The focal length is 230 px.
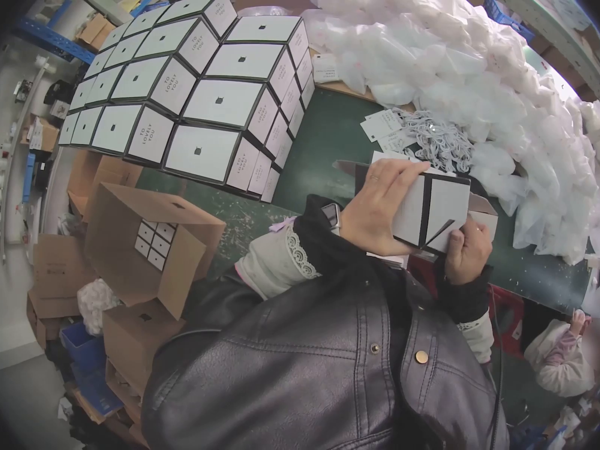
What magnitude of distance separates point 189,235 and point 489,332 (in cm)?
97.3

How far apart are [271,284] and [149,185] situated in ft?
5.411

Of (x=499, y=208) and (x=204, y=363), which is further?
(x=499, y=208)

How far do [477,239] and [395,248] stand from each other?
0.112 metres

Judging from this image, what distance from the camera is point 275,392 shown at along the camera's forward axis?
0.446 ft

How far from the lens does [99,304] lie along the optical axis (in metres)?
1.221

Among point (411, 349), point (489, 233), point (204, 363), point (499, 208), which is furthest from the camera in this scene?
point (499, 208)

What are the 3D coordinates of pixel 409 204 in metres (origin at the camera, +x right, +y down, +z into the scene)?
(0.120, -0.023, 0.233)

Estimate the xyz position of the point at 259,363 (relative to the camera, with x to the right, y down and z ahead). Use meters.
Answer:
(-0.031, 0.105, 0.151)

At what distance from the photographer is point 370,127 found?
0.550 m

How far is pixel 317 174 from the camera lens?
0.578m

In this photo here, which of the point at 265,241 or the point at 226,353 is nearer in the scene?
the point at 226,353

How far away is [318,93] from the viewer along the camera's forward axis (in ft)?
1.879

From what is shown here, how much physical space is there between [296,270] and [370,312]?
10.6 cm

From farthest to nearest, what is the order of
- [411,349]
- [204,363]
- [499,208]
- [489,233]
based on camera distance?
[499,208] > [489,233] > [411,349] > [204,363]

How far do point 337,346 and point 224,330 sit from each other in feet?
0.324

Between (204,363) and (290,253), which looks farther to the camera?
(290,253)

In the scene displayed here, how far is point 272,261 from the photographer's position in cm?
29.5

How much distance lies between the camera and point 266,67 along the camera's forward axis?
319mm

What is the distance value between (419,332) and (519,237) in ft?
2.014

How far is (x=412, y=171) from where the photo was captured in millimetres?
215

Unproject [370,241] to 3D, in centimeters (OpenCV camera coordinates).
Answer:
(8.2, 1.9, 26.2)

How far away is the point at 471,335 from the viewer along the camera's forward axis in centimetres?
23.6
